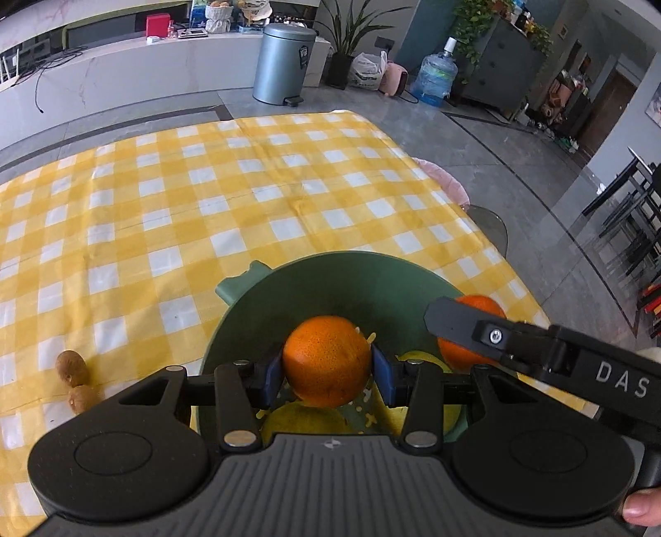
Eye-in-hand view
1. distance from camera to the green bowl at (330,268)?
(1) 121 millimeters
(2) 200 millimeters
2
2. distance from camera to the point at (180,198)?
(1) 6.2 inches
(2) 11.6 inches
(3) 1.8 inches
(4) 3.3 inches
2
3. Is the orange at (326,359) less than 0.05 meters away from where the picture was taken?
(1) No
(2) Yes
1
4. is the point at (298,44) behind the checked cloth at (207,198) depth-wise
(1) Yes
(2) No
1
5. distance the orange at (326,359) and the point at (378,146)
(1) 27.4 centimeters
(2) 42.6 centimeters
2
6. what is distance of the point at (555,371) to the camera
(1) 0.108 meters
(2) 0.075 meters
2
